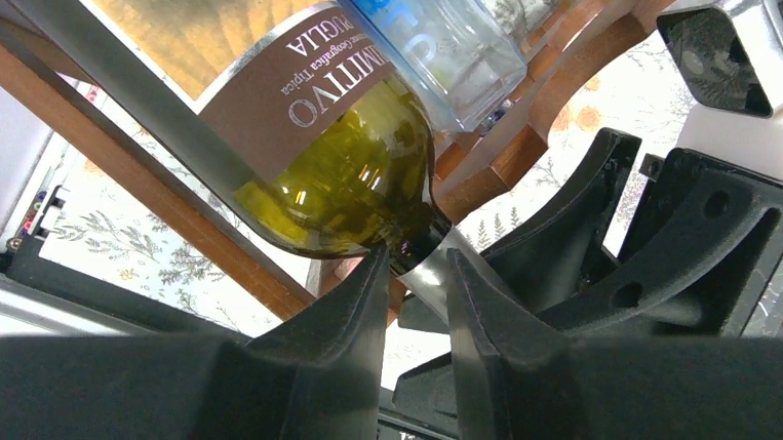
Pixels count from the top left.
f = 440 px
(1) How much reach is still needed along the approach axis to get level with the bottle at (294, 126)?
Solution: 0.9 centimeters
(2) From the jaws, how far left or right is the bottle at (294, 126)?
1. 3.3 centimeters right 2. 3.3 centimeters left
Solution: 2
